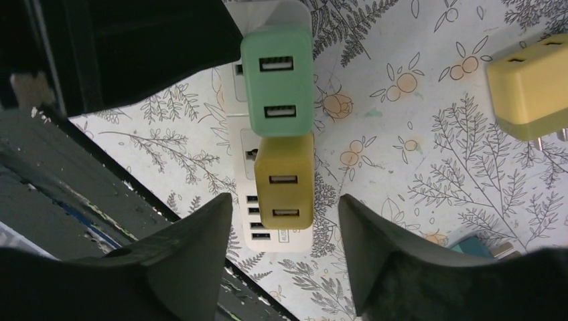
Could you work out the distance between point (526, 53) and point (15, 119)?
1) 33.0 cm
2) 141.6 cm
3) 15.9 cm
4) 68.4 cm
1)
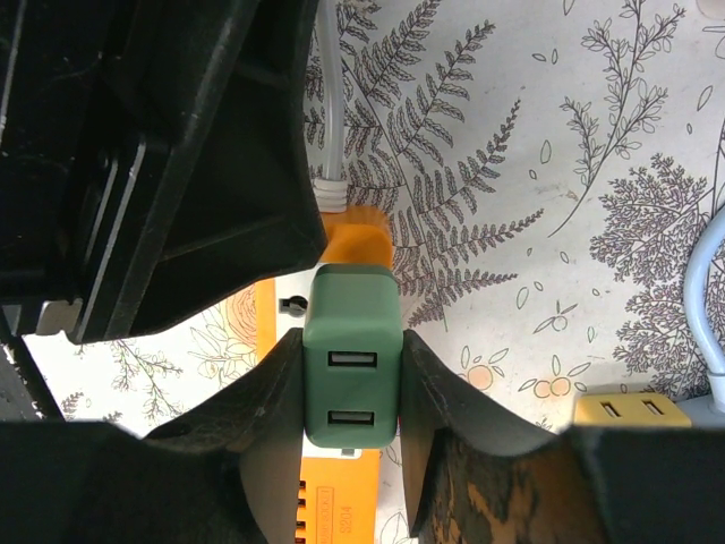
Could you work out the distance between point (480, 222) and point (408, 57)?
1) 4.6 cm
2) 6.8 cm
2)
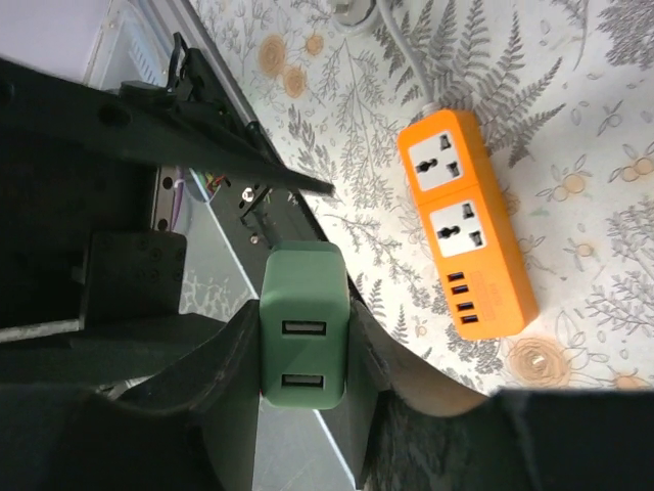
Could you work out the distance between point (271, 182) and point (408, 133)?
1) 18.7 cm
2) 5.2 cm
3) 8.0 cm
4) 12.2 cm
1)
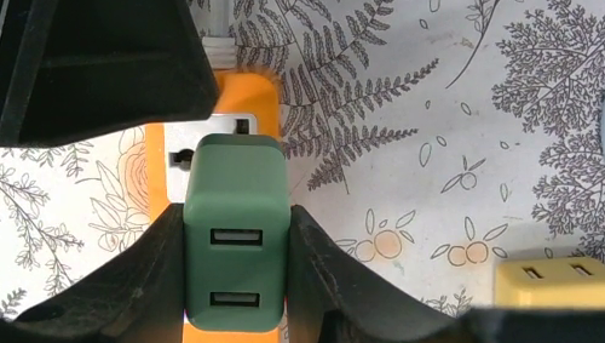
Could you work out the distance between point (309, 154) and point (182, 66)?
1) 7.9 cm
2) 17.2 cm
1)
